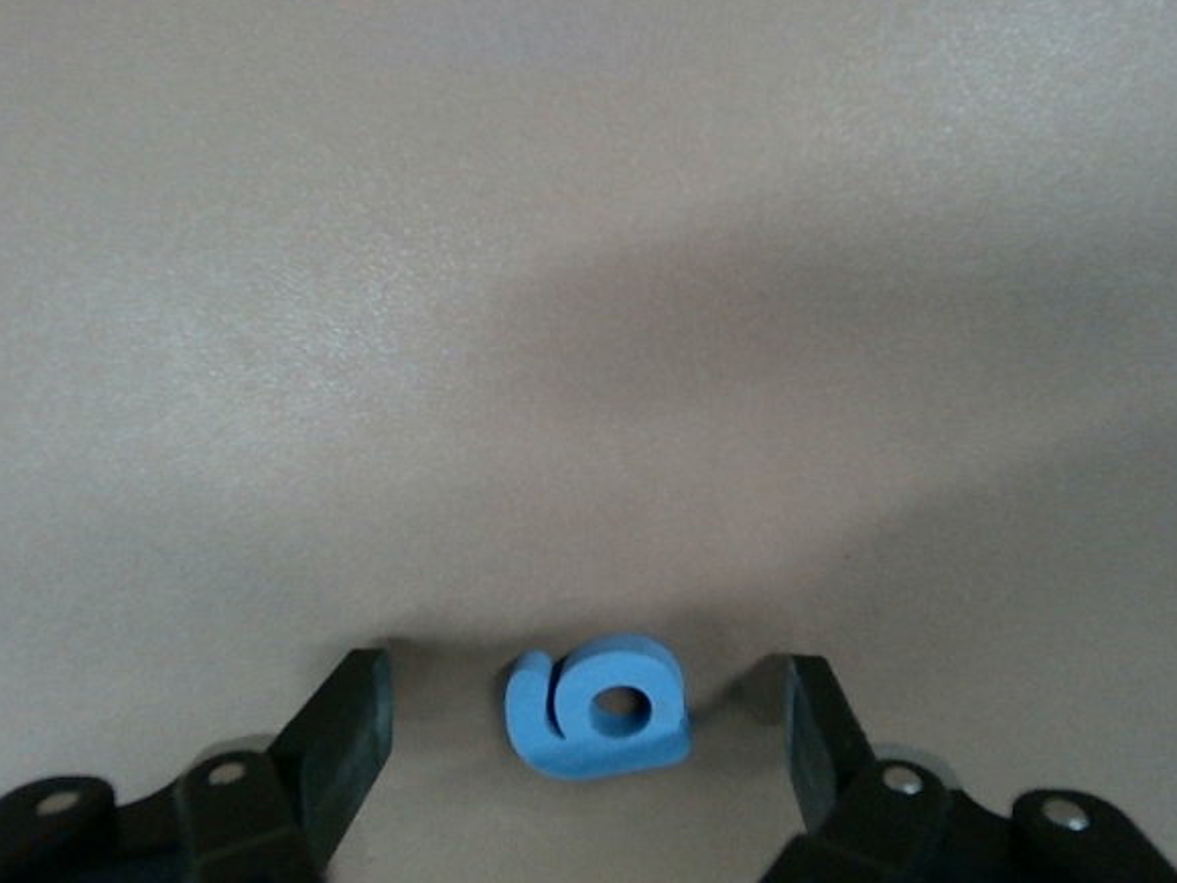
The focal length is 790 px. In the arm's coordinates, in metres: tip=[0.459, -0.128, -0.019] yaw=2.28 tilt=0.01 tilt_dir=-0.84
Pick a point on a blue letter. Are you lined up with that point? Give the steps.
Blue letter: pixel (595, 713)
Going straight down, the gripper lands at: (588, 701)
Gap right in the picture ≈ 0.002 m
Gap up in the picture ≈ 0.006 m
Picture right, in the arm's axes = (cos(yaw), sin(yaw)) = (cos(2.28), sin(2.28)) = (-0.651, 0.759)
Picture up, in the arm's axes = (-sin(yaw), cos(yaw)) = (-0.759, -0.651)
Move = gap right · picture right + gap up · picture up = 0.002 · (-0.651, 0.759) + 0.006 · (-0.759, -0.651) = (-0.006, -0.002) m
Target = tip + move = (0.459, -0.128) + (-0.006, -0.002) = (0.453, -0.130) m
Distance to move = √((-0.006)² + (-0.002)²) = 0.006 m
Lined up (within 0.02 m)? 0.006 < 0.02, so yes
